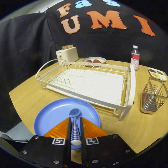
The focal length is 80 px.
Pick the farther one: the white dish rack seen at <87, 84> or the plate seen at <54, 114>.
1) the white dish rack
2) the plate
Answer: 1
Please compute the straight-line distance between the white dish rack seen at <87, 84> and the white toaster seen at <67, 55>.
1) 36 cm
2) 91 cm
3) 57 cm
Answer: 1
Tell me the distance between the red label seen at <135, 58> and the surface at <59, 93>.
1) 48 cm
2) 89 cm
Answer: 1
what is distance between the surface at <125, 52> and the plate seen at <54, 114>
1) 25 cm
2) 73 cm
3) 43 cm
4) 126 cm
Answer: 2
depth of the red label seen at <135, 58>
1) 36 cm
2) 100 cm
3) 60 cm
Answer: 1
Has the white toaster seen at <67, 55> got more than 40 cm of space between it and the camera?
1) No
2) Yes
Answer: 2
